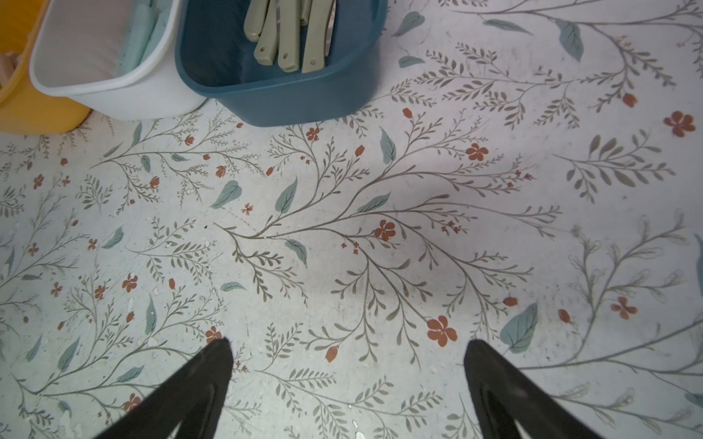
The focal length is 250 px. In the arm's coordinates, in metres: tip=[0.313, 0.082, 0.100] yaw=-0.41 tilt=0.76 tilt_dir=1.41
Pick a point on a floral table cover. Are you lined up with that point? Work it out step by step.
Floral table cover: at (491, 209)
Where the gripper would land if lowered straight down: (378, 323)
Gap right in the image ≈ 0.086 m
Gap up in the image ≈ 0.078 m
Image right, in the arm's axes = (cos(yaw), sin(yaw)) = (cos(-0.41), sin(-0.41)) = (0.917, -0.399)
Image up, in the arm's axes = (-sin(yaw), cos(yaw)) = (0.399, 0.917)
Move = gap right · image right + gap up · image up = 0.086 · (0.917, -0.399) + 0.078 · (0.399, 0.917) = (0.110, 0.037) m
New position = tip + move = (0.313, 0.082) + (0.110, 0.037) = (0.423, 0.119) m
Distance to move = √(0.110² + 0.037²) = 0.116 m
Lined up (within 0.02 m)? 0.116 ≥ 0.02, so no
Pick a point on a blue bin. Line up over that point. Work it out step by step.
Blue bin: at (274, 98)
Where the gripper would land if lowered straight down: (378, 323)
Gap right in the image ≈ -0.067 m
Gap up in the image ≈ 0.150 m
Image right, in the arm's axes = (cos(yaw), sin(yaw)) = (cos(-0.41), sin(-0.41)) = (0.917, -0.399)
Image up, in the arm's axes = (-sin(yaw), cos(yaw)) = (0.399, 0.917)
Move = gap right · image right + gap up · image up = -0.067 · (0.917, -0.399) + 0.150 · (0.399, 0.917) = (-0.002, 0.164) m
New position = tip + move = (0.313, 0.082) + (-0.002, 0.164) = (0.311, 0.246) m
Distance to move = √((-0.002)² + 0.164²) = 0.164 m
Lined up already (within 0.02 m)? 0.164 ≥ 0.02, so no
